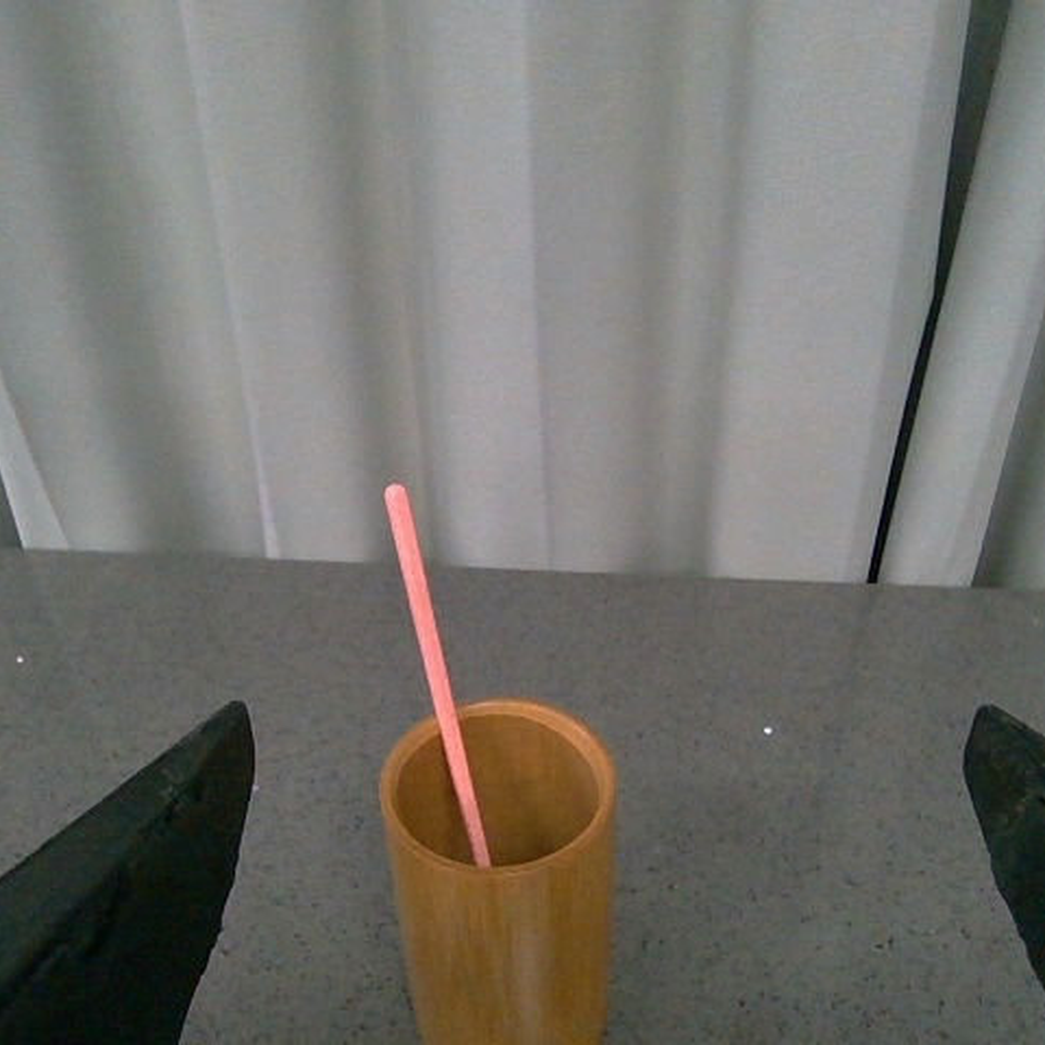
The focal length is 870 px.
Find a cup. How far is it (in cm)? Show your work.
Position in the image: (508, 941)
Edges: (392, 871), (612, 871)
Apparent span = 612 - 392 = 220 px
Physical span ≈ 7.1 cm
Depth = focal length * physical span / apparent span = 870 * 7.1 / 220 = 28.1 cm
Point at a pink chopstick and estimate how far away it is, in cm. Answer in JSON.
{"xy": [397, 499], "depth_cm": 30.6}
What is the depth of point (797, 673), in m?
0.537
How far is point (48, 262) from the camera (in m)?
0.558
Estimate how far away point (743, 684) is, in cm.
52.7
